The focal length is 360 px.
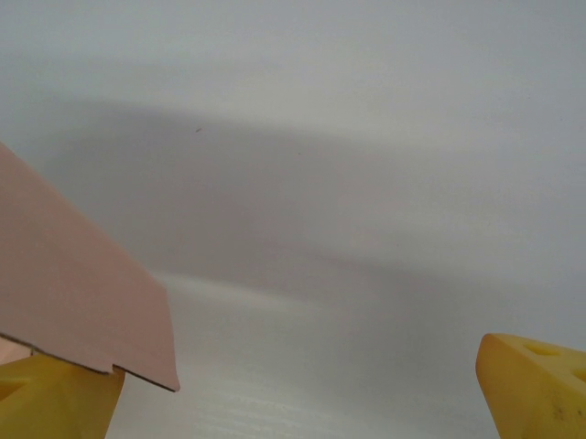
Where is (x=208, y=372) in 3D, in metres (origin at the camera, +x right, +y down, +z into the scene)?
(-0.051, 0.091, 0.210)

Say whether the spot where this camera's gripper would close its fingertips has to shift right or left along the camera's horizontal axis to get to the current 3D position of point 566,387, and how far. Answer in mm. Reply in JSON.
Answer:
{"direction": "right", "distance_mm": 49}

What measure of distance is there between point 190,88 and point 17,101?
179 mm

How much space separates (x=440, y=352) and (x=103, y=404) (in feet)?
0.584

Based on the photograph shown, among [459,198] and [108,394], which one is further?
[459,198]

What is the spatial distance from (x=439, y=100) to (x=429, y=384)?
226 millimetres

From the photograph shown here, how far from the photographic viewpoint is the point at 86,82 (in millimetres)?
360

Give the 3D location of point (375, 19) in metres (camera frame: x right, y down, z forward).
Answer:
(0.084, -0.208, 0.369)

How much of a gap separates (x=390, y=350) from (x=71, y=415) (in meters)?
0.171

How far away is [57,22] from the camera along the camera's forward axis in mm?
425

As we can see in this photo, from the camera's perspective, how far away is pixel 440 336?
208mm

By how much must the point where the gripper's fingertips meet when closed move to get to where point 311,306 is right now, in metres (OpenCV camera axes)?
(0.009, 0.019, 0.130)

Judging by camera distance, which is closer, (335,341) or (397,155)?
(335,341)

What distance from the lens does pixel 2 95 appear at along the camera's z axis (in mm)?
362

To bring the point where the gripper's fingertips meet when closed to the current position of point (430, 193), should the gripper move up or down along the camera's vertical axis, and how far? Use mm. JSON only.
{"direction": "up", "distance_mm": 54}

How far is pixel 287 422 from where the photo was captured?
0.193 meters

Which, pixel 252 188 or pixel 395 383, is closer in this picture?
pixel 395 383

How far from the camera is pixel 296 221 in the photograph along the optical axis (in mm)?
256

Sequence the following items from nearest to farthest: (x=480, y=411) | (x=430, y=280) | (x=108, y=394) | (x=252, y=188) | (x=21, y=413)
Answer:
1. (x=21, y=413)
2. (x=108, y=394)
3. (x=480, y=411)
4. (x=430, y=280)
5. (x=252, y=188)

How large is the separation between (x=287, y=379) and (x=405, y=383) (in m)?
0.066

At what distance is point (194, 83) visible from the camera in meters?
0.344

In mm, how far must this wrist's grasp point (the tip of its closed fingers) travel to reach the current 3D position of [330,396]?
123

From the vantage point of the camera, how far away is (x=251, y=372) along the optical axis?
0.207 m

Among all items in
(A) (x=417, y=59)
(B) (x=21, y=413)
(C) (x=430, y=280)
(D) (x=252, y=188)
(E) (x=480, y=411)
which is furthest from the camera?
(A) (x=417, y=59)

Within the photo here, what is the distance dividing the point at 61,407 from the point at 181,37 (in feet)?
1.303

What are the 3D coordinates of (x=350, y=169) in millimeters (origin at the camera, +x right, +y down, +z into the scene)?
(42, -38, 275)

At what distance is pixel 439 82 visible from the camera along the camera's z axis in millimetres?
314
